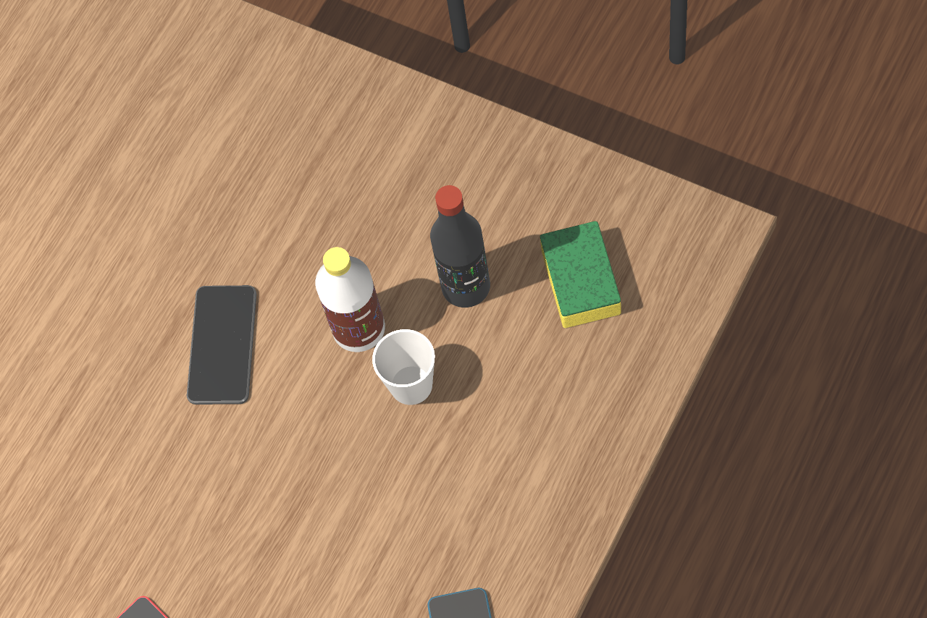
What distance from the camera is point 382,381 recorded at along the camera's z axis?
2.240m

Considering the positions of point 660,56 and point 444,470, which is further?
point 660,56

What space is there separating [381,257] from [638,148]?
3.426ft

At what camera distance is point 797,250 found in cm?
322.2

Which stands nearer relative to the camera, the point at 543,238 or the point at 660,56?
the point at 543,238

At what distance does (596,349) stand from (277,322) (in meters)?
0.390

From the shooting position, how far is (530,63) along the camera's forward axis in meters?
3.414

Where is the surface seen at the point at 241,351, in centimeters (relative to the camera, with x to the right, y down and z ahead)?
(-26.8, 5.1, 234.0)

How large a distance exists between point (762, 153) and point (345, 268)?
1317 mm

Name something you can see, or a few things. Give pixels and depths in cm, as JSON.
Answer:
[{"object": "bottle", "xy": [459, 251], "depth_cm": 221.6}]

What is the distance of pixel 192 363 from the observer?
233.8 cm

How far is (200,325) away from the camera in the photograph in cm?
235.9

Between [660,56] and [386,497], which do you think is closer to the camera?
[386,497]

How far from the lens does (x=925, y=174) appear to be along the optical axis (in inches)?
128.33

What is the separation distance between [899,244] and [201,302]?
134.2 cm

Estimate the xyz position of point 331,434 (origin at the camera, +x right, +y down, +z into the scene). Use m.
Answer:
(-0.156, 0.149, 2.294)

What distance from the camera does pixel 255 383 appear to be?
2330mm

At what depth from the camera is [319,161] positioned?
8.034ft
